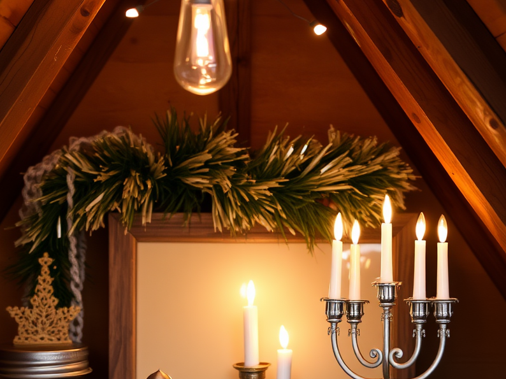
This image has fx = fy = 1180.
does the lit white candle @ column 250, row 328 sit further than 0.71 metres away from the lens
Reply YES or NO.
YES.
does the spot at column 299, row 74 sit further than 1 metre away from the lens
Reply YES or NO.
YES.
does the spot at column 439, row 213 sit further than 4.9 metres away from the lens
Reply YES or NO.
NO.
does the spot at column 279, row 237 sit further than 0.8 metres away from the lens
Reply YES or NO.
YES.
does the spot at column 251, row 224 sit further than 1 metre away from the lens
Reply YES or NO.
YES.
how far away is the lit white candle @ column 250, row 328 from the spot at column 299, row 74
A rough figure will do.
0.6 metres.
